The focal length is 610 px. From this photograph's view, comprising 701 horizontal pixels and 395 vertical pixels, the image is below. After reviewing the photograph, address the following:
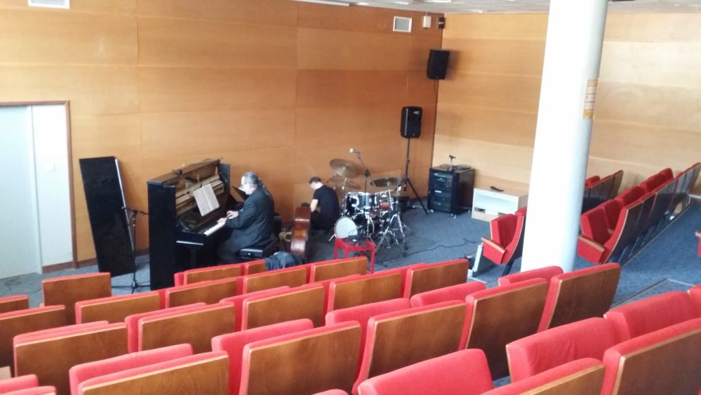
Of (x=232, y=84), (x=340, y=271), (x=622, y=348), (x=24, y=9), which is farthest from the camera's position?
(x=232, y=84)

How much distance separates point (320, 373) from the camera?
296 centimetres

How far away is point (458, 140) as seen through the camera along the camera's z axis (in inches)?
448

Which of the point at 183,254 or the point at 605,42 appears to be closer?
the point at 183,254

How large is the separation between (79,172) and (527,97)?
7135 mm

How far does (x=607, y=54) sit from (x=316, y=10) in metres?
4.51

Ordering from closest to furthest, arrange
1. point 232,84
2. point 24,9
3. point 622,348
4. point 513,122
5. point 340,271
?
point 622,348, point 340,271, point 24,9, point 232,84, point 513,122

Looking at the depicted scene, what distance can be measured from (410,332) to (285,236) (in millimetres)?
5208

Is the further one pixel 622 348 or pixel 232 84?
pixel 232 84

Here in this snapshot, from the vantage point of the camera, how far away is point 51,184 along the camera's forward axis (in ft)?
23.2

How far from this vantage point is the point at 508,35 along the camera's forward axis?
34.3 ft

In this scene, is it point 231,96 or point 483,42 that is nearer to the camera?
point 231,96

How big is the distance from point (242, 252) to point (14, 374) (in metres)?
3.67

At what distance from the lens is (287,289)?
410 cm

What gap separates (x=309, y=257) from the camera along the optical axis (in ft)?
26.9

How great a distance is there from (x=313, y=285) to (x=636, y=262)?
15.2 ft

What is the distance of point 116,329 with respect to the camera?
3.25 metres

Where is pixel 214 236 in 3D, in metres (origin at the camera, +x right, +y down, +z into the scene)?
(-1.53, 0.43, 6.88)

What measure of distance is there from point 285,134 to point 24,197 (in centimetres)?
367

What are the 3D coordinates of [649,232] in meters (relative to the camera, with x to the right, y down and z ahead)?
(3.88, 0.45, 7.94)

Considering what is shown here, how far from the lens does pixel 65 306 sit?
4367 mm

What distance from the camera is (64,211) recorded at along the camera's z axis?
23.7ft

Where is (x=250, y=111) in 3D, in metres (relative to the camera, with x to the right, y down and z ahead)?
(-1.42, -1.22, 8.69)
